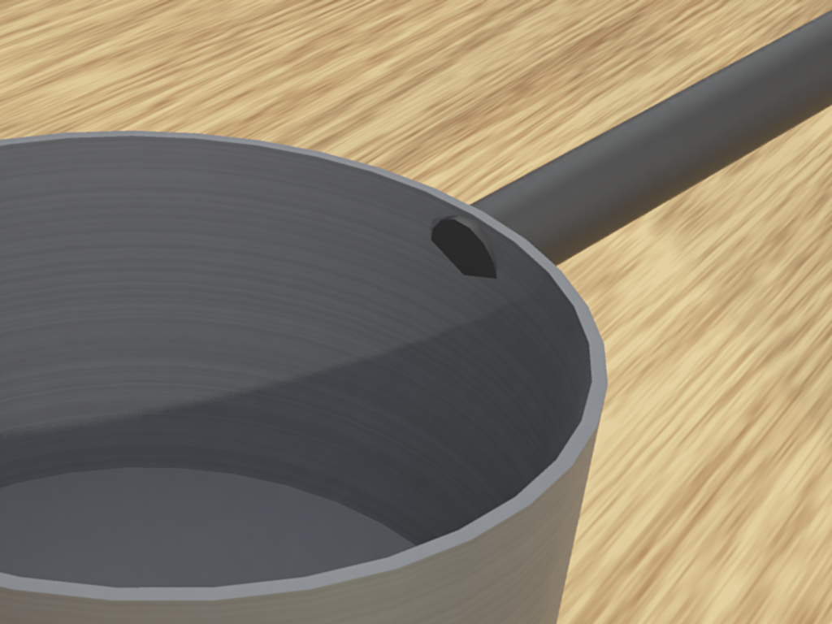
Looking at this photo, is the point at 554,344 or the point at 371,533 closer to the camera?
the point at 554,344

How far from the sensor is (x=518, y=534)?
29.0cm

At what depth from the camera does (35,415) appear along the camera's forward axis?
0.425 metres

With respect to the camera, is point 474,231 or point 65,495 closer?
point 474,231

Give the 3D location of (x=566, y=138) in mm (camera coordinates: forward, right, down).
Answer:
(664, 58, -66)

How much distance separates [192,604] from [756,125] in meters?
0.221

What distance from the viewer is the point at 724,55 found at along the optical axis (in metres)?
0.761

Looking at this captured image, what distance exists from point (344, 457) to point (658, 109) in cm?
11.4

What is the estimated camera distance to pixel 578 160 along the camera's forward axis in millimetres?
399

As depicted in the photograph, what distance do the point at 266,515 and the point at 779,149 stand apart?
32.3cm

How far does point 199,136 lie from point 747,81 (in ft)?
0.441

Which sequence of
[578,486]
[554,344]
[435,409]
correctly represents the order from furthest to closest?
[435,409] > [554,344] > [578,486]

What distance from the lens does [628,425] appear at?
49.0 cm

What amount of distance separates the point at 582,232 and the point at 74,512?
14.1 centimetres

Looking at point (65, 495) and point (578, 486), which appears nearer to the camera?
point (578, 486)

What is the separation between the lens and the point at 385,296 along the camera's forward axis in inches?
15.98

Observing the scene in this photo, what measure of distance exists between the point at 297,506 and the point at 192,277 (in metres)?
0.064

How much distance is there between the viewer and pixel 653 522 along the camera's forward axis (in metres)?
0.451

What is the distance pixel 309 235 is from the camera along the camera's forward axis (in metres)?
0.409

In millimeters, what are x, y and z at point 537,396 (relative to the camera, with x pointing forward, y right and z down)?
(369, 26, 18)

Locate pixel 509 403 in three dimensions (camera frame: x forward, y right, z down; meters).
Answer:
(0.382, 0.021, 0.020)

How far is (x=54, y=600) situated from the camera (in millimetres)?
257

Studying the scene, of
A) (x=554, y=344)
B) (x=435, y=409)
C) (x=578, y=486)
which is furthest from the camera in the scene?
(x=435, y=409)
